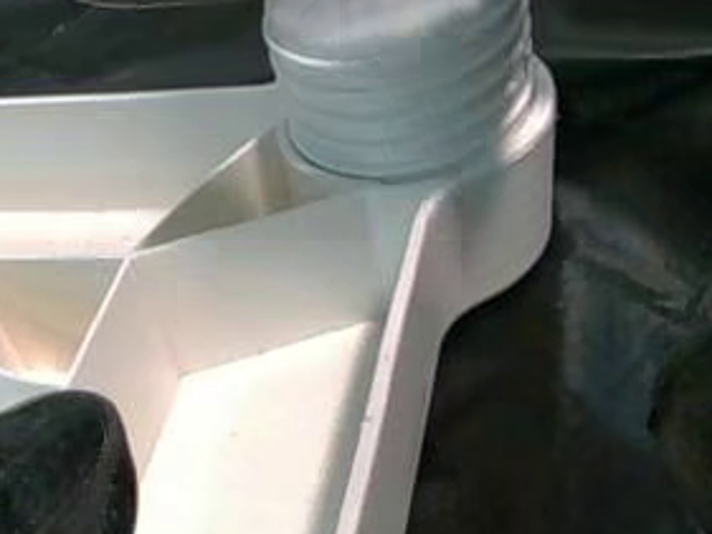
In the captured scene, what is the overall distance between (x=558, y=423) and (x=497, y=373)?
17 millimetres

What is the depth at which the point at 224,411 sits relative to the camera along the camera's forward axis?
19.7 centimetres

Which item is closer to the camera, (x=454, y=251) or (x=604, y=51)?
(x=454, y=251)

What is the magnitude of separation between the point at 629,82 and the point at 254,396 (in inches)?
4.90

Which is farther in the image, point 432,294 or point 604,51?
point 604,51

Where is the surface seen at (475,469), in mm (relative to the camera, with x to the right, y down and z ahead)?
(21, 36, 181)

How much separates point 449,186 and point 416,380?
4.0 centimetres

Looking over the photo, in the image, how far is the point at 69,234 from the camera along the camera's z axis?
9.24 inches

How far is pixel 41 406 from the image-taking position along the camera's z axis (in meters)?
0.09

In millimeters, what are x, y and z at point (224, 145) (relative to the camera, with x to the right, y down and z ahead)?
(-28, -26, 222)

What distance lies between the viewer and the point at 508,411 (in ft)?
0.62

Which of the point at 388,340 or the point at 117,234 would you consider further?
the point at 117,234

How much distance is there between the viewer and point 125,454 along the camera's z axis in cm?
9.9

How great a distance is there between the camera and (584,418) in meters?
0.19

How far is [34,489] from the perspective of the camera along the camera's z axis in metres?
0.08

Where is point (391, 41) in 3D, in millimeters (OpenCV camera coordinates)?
(6, -38, 176)

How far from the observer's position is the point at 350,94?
184 millimetres

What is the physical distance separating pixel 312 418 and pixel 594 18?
0.14 meters

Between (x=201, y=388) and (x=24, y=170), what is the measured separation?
7.6 cm

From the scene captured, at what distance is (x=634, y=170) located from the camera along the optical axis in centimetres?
23.1
